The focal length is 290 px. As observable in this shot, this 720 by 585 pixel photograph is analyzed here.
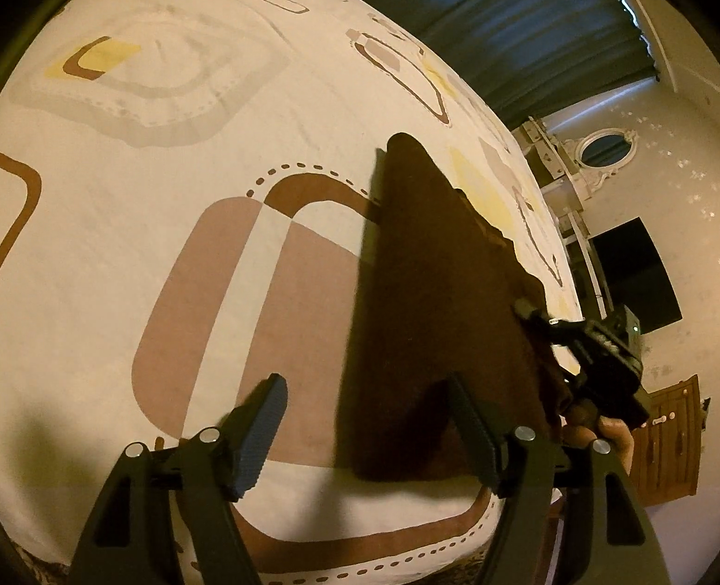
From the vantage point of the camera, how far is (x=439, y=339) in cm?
13.8

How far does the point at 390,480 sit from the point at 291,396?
67 mm

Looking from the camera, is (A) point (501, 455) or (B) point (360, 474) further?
(B) point (360, 474)

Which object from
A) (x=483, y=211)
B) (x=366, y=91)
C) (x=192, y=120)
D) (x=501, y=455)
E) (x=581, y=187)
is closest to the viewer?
(x=501, y=455)

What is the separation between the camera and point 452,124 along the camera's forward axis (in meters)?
0.44

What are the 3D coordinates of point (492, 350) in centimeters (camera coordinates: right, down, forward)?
(8.0, 3.5, 15.5)

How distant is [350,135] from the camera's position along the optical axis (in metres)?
0.21

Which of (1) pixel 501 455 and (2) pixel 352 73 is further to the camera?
(2) pixel 352 73

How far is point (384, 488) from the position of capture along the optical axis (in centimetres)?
11.7

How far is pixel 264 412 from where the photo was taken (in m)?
0.09

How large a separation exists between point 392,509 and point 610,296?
194.4 cm

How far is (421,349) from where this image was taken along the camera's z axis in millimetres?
133

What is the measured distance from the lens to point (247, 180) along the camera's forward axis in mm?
131

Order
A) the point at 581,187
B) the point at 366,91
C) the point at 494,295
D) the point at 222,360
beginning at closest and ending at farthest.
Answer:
the point at 222,360 < the point at 494,295 < the point at 366,91 < the point at 581,187

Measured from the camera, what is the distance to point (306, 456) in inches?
4.02

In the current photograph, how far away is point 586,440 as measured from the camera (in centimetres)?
15.3

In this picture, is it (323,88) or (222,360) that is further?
(323,88)

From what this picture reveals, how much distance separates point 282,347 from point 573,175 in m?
2.74

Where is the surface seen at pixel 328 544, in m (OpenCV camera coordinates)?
(-0.015, 0.111, 0.088)

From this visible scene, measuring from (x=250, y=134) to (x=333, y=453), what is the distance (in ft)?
0.58

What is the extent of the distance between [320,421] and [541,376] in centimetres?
18.5

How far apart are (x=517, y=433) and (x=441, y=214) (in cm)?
15.3

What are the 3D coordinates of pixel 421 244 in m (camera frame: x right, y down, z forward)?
(0.037, -0.029, 0.165)
